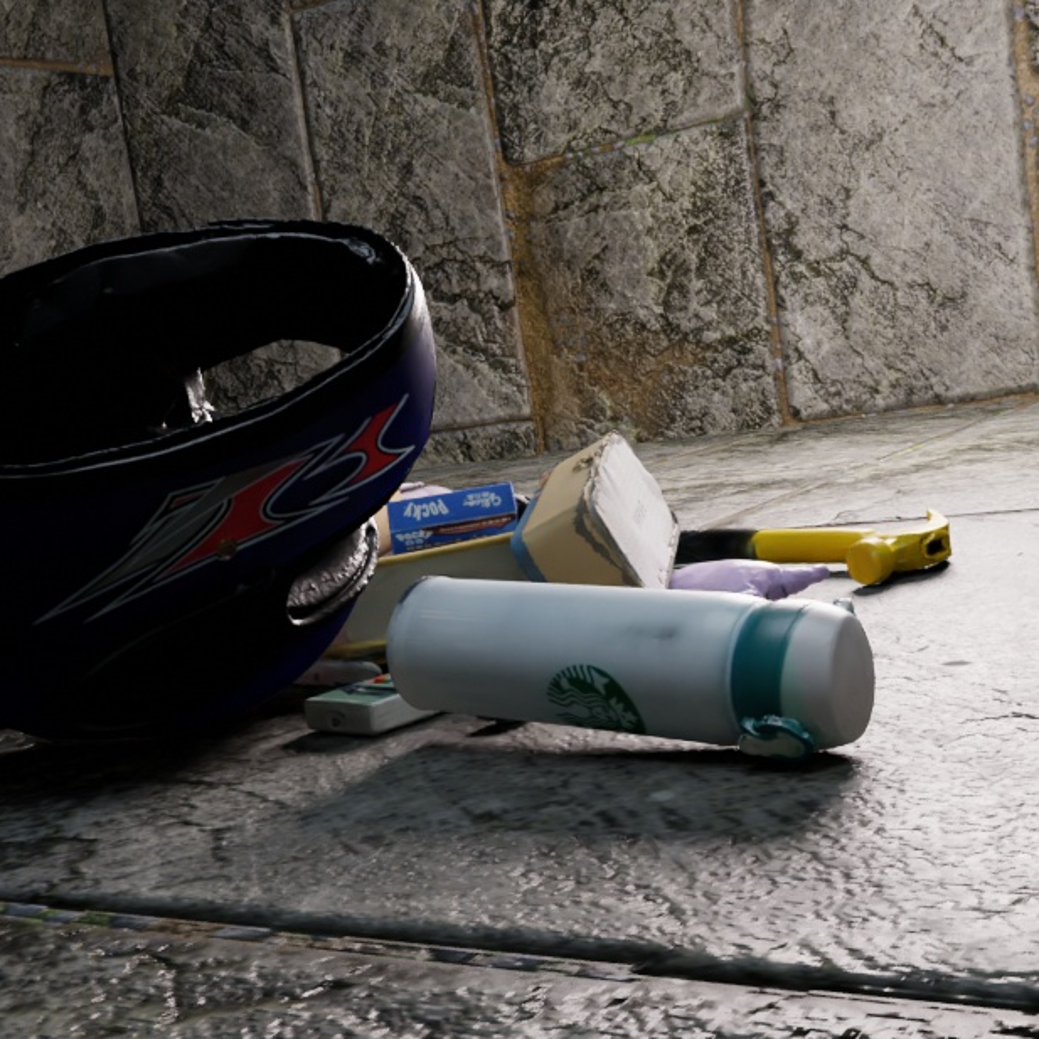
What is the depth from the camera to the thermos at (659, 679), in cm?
68.1
